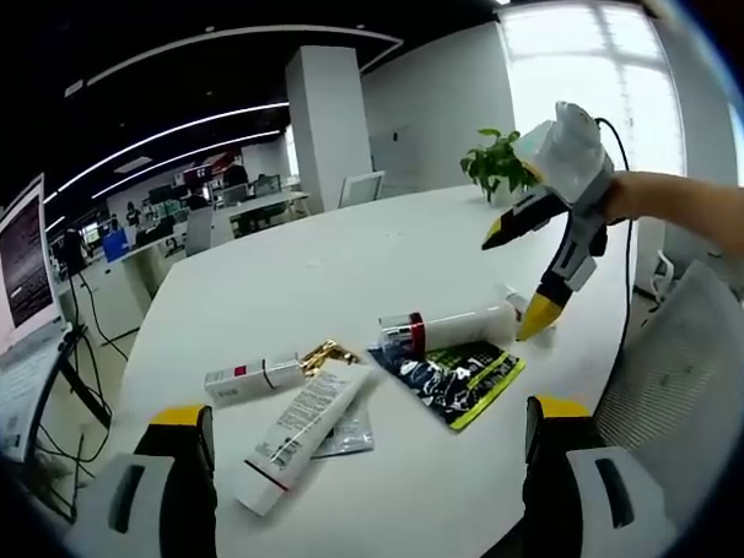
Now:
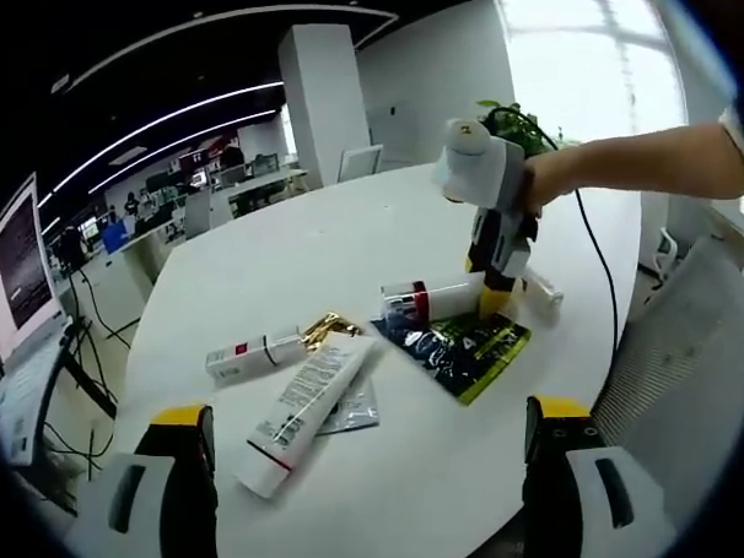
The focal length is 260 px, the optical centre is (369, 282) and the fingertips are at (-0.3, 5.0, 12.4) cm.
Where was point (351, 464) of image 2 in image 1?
[347, 486]
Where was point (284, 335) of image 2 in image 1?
[282, 360]
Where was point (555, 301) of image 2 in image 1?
[548, 331]
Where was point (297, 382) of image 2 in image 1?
[295, 406]
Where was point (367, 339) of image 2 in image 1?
[364, 367]
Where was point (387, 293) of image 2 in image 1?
[384, 325]
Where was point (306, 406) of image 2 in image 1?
[303, 430]
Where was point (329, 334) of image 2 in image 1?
[327, 361]
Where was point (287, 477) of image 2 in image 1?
[283, 497]
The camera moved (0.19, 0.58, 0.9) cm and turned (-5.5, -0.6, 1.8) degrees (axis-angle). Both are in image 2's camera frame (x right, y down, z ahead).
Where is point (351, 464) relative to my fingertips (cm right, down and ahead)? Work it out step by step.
Match in image 1: (347, 486)
Lens distortion: too large to triangulate
Depth by eye ≈ 16.6 cm
Right of the camera ≈ -1.4 cm
Down from the camera ≈ 14.1 cm
From the fingertips = (right, down, depth) - fingertips = (-1.4, 14.1, 16.6) - (-0.3, 5.0, 12.4) = (-1.1, 9.1, 4.2) cm
Would closing now pinch that exact spot? no
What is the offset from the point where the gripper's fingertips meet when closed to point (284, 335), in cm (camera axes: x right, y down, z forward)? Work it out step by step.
Match in image 1: (282, 360)
Lens distortion: small
With the camera's turn undone = (282, 360) rotated by (5.5, 0.6, -1.8) degrees = (289, 336)
Parallax in x = 289 - 284 = 5 px, too small to triangulate
Depth by eye ≈ 27.4 cm
Right of the camera ≈ -9.5 cm
Down from the camera ≈ 5.8 cm
From the fingertips = (right, down, depth) - fingertips = (-9.5, 5.8, 27.4) - (-0.3, 5.0, 12.4) = (-9.2, 0.8, 15.0) cm
Would closing now pinch that exact spot? no
